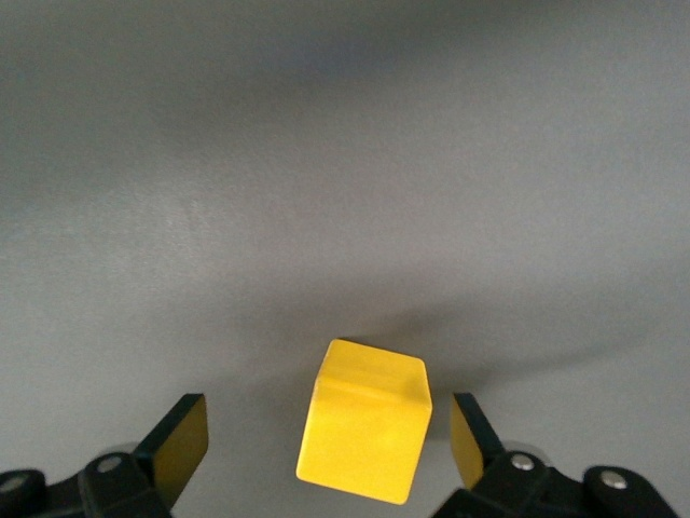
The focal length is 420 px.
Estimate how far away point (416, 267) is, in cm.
21.1
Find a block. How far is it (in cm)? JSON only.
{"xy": [367, 437], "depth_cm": 16.7}
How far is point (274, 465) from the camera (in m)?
0.236
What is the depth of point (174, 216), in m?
0.218
